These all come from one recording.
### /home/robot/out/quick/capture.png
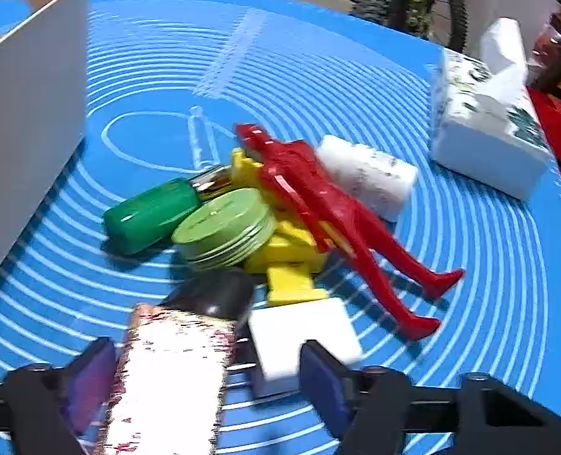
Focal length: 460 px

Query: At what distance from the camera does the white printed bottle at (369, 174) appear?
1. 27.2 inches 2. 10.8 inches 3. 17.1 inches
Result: 2
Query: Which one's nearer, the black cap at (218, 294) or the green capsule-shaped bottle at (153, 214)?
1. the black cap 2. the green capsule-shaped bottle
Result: 1
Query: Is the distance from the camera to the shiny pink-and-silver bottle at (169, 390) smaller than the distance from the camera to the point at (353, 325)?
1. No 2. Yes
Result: 2
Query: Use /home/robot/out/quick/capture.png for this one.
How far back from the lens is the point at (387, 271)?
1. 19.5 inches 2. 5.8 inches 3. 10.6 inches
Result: 3
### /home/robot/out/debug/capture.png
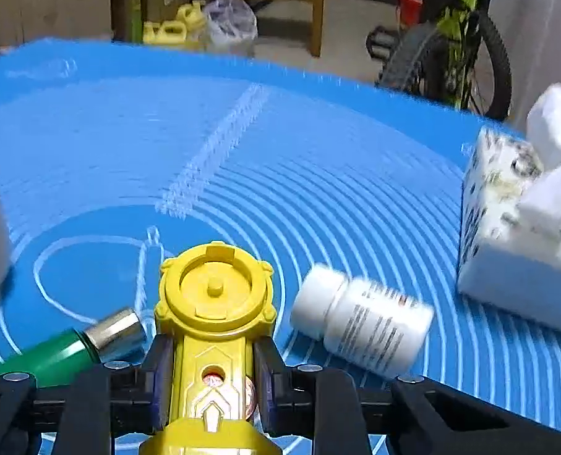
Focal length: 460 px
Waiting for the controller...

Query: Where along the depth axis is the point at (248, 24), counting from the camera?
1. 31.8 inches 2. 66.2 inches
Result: 2
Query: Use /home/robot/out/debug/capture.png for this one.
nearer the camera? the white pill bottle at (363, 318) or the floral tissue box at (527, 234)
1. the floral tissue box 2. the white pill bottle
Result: 2
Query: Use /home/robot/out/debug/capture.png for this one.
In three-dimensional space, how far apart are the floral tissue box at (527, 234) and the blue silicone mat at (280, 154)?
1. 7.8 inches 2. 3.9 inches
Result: 1
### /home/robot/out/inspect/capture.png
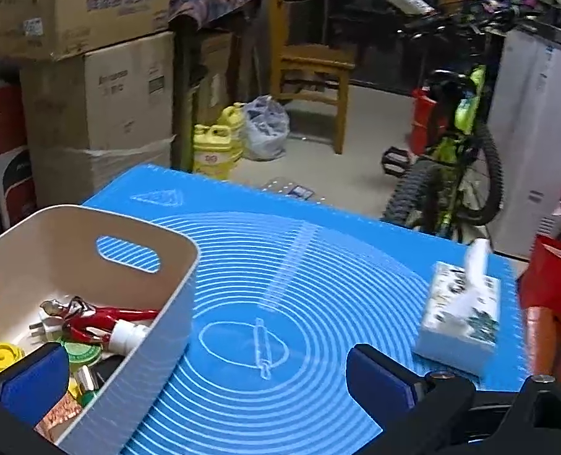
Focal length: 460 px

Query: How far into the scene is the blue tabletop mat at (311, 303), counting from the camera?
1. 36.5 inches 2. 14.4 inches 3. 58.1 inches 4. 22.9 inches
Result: 4
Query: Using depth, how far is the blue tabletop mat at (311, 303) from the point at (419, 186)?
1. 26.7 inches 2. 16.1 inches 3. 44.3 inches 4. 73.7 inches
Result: 2
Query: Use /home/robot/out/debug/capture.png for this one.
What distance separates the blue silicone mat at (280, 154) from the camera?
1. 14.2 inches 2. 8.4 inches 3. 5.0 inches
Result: 1
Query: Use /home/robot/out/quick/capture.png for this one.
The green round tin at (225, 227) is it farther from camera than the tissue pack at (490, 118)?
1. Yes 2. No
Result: 2
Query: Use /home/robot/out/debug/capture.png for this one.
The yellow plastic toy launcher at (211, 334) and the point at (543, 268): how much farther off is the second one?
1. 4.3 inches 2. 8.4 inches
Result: 1
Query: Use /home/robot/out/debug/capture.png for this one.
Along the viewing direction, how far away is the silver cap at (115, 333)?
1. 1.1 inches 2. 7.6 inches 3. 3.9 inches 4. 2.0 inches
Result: 2
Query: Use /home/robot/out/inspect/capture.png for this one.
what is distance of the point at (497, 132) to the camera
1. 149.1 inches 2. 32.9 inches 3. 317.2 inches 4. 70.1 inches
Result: 4
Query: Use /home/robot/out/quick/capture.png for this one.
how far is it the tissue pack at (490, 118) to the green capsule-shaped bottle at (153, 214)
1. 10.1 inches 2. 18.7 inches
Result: 1
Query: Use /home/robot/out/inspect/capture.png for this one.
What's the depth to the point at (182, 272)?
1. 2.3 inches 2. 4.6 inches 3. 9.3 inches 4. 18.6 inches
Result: 4
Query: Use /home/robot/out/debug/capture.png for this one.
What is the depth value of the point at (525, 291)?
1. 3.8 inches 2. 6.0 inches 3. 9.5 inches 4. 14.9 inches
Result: 3
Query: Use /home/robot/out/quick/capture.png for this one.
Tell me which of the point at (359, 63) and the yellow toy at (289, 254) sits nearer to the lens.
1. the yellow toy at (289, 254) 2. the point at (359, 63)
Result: 1
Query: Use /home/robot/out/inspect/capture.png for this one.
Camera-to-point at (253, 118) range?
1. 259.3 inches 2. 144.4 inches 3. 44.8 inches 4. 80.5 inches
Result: 4
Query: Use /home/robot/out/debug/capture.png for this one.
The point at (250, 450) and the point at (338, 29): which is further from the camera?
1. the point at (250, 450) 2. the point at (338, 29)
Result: 2
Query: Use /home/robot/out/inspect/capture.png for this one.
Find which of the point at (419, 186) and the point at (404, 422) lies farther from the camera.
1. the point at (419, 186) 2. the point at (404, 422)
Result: 1
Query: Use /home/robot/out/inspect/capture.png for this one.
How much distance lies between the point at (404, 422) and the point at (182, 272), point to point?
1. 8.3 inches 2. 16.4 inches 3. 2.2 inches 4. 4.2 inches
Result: 2
